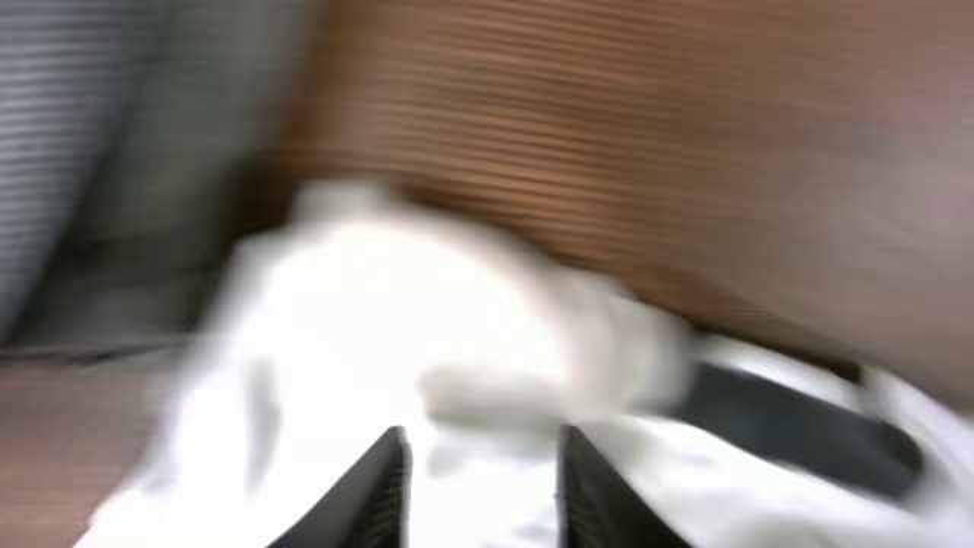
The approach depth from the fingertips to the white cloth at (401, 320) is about 3cm.
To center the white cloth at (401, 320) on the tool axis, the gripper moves 2cm left and 1cm up.
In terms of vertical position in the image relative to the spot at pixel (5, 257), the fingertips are further down.
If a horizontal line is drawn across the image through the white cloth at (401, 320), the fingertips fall below it.
